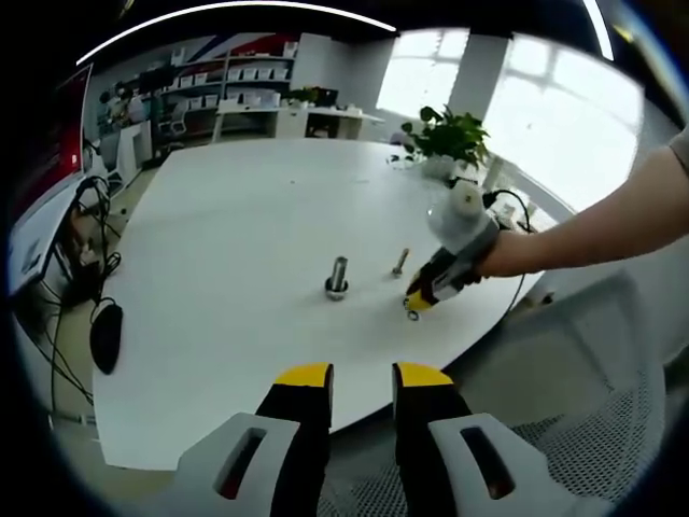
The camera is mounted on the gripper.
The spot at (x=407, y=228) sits 55.1cm from the camera.
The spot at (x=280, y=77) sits 370.1cm from the camera.
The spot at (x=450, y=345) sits 31.9cm from the camera.
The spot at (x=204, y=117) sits 340.6cm from the camera.
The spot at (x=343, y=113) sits 271.9cm from the camera.
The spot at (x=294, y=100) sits 280.1cm from the camera.
